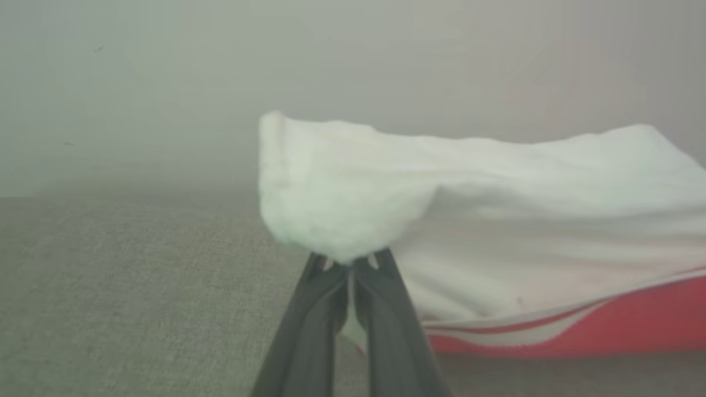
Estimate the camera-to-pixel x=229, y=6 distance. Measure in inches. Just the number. 12.7
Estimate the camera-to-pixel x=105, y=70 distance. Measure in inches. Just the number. 13.9
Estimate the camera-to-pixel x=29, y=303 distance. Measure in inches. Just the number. 6.7
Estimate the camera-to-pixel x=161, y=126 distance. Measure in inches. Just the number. 14.8
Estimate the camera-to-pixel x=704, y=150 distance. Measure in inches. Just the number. 12.8
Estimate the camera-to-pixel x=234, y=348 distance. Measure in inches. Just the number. 6.6
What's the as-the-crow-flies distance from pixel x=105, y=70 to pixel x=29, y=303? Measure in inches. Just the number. 10.6
